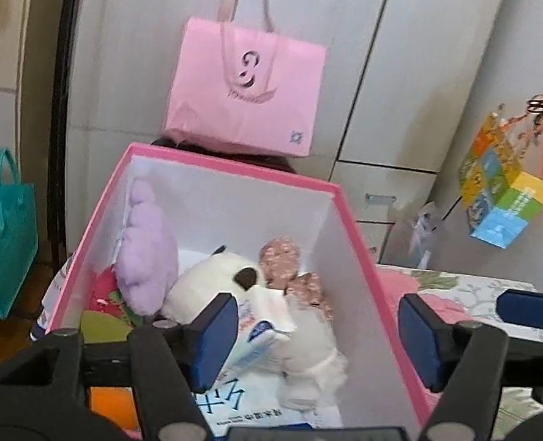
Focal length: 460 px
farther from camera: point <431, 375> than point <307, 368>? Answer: no
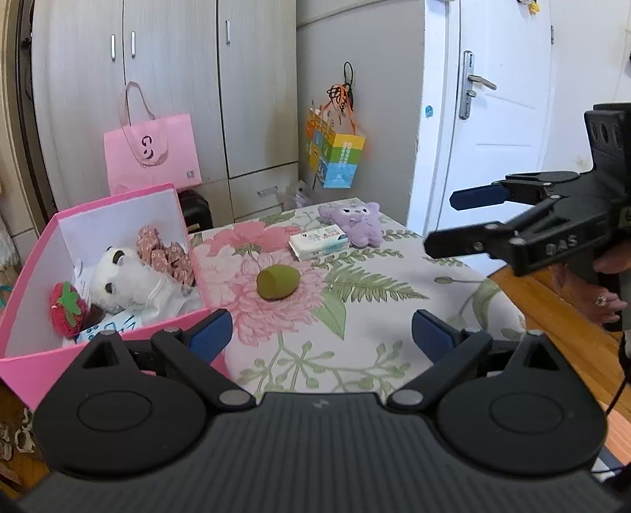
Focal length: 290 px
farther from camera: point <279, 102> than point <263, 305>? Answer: yes
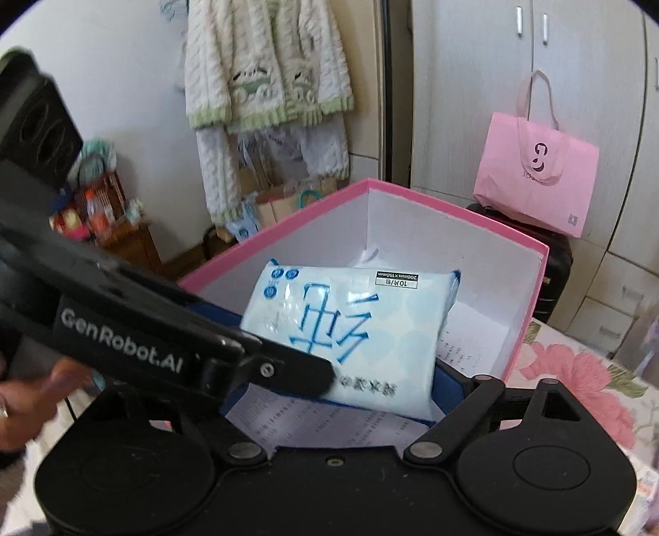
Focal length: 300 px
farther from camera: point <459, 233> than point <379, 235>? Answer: no
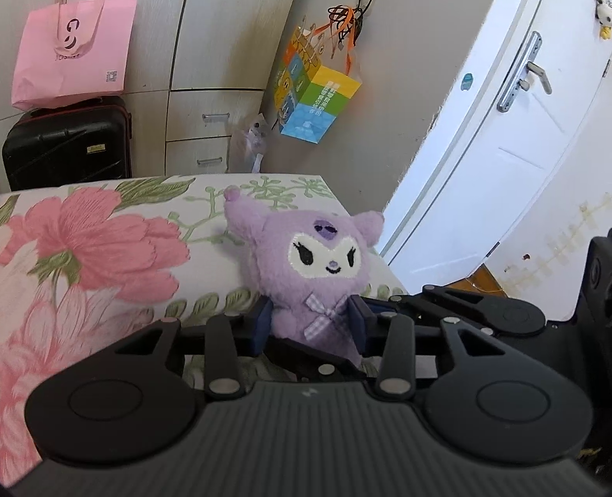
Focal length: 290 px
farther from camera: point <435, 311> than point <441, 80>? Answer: no
